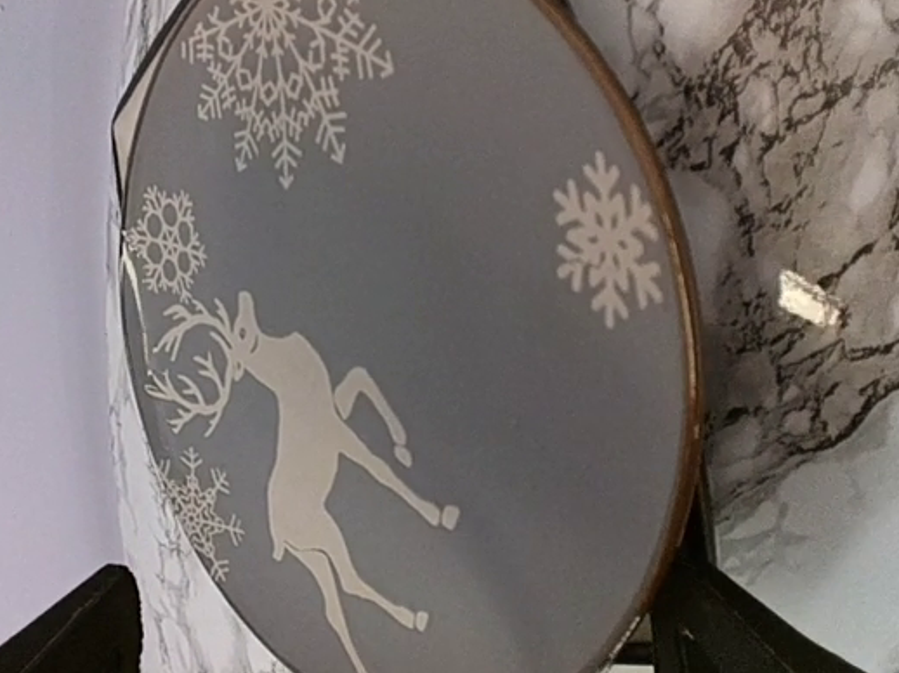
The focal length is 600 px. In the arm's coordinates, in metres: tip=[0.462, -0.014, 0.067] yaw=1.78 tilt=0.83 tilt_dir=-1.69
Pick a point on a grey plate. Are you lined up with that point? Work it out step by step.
Grey plate: pixel (410, 318)
Where the gripper would land if lowered vertically: (500, 533)
Gap right in the picture ≈ -0.027 m
Gap up in the picture ≈ 0.040 m
Picture right, in the arm's axes = (cos(yaw), sin(yaw)) = (cos(1.78), sin(1.78)) = (-0.208, 0.978)
Picture up, in the arm's axes = (-sin(yaw), cos(yaw)) = (-0.978, -0.208)
Move = gap right × picture right + gap up × picture up = -0.027 × (-0.208, 0.978) + 0.040 × (-0.978, -0.208) = (-0.034, -0.035) m
Target = tip + move = (0.462, -0.014) + (-0.034, -0.035) = (0.428, -0.049) m
Distance to move = √((-0.034)² + (-0.035)²) = 0.049 m
Lined up (within 0.02 m)? 0.049 ≥ 0.02, so no
